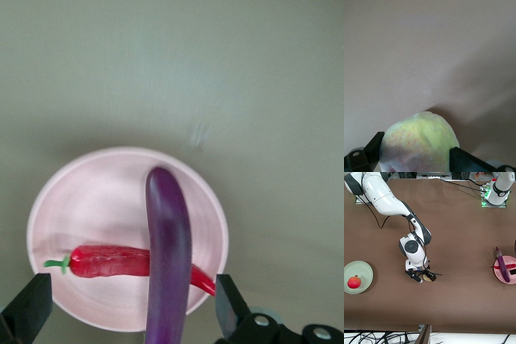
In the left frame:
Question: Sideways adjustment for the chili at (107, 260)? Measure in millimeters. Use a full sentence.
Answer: The lateral offset of the chili at (107, 260) from the gripper fingertips is 37 millimeters to the left.

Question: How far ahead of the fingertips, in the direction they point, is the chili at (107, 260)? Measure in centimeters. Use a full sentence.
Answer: Only counting the approach direction, the chili at (107, 260) is forward of the fingertip plane by 12.4 centimeters.

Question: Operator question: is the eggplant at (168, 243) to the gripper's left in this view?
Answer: Nope.

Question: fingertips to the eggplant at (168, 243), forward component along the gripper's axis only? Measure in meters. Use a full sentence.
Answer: The eggplant at (168, 243) lies ahead of the gripper tips, along the gripper axis, by 0.092 meters.

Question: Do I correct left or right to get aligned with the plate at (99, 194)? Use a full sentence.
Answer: Relative to the gripper, the plate at (99, 194) is on the left.

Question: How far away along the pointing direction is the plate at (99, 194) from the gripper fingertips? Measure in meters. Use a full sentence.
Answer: Along where the gripper points, the separation between its tips and the plate at (99, 194) is 0.125 meters.

